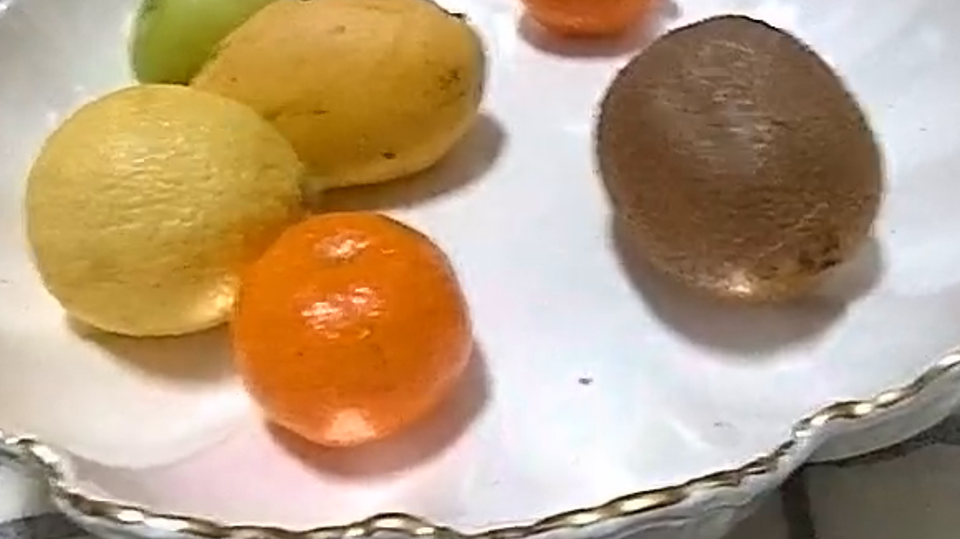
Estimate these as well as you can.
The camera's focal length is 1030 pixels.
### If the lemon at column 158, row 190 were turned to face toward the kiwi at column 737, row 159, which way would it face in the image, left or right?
right

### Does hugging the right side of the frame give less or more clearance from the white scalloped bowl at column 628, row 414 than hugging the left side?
less

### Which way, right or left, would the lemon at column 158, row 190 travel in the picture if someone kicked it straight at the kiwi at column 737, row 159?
right

